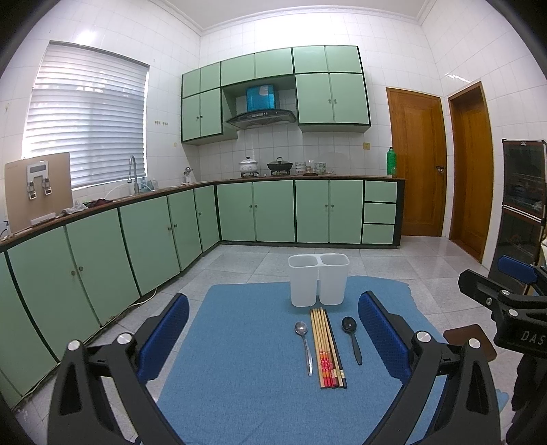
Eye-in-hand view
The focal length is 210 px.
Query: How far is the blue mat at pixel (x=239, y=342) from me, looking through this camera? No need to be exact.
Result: 0.4 metres or so.
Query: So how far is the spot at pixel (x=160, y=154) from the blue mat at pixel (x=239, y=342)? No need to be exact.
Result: It's about 2.4 metres.
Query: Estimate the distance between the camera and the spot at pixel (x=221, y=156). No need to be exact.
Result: Depth: 2.8 metres.
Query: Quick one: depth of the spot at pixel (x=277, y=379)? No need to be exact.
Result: Roughly 0.3 metres.
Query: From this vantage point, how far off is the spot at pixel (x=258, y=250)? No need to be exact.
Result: It's about 2.3 metres away.
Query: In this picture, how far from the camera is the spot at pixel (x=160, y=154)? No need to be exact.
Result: Close to 2.1 metres.
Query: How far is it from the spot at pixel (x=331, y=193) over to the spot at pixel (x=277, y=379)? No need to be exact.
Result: Looks like 2.0 metres.
